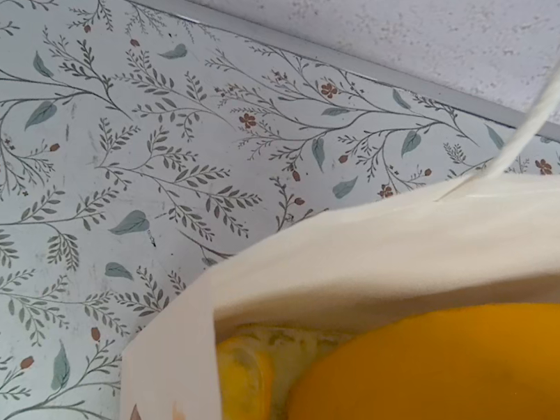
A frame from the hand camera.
Input: Which one is more in the foreground, pixel (90,389) or pixel (529,374)? Format: JSON
Output: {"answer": "pixel (529,374)"}
Input: the depth at pixel (203,102)? [cm] Format: JSON
Output: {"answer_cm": 43.5}
Input: What depth does the camera see pixel (287,186) at? [cm] Format: JSON
Output: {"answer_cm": 42.6}
